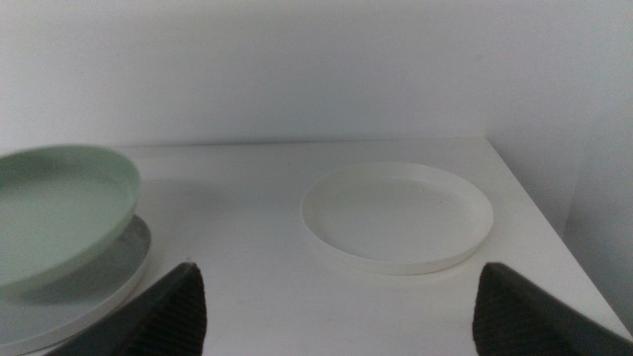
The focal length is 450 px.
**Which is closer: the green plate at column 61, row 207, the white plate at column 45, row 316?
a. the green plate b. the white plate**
b. the white plate

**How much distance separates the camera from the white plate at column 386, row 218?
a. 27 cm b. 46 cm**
b. 46 cm

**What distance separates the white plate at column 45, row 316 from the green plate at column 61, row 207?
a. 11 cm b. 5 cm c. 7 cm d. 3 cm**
a. 11 cm

